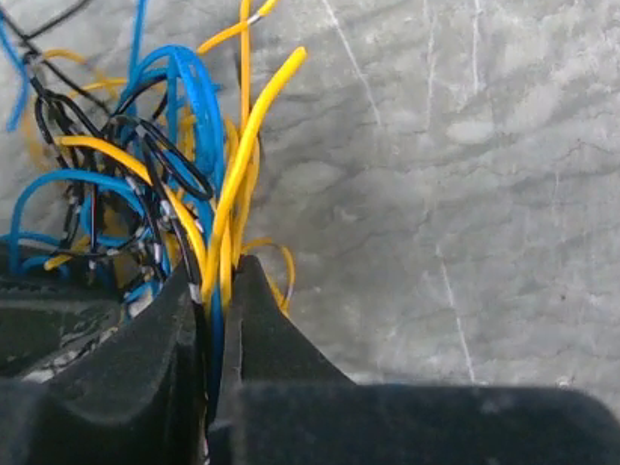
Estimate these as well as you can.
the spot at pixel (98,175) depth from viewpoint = 15.4 centimeters
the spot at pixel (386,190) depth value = 16.2 centimeters
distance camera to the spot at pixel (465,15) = 14.6 centimeters
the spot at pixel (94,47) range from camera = 17.2 centimeters
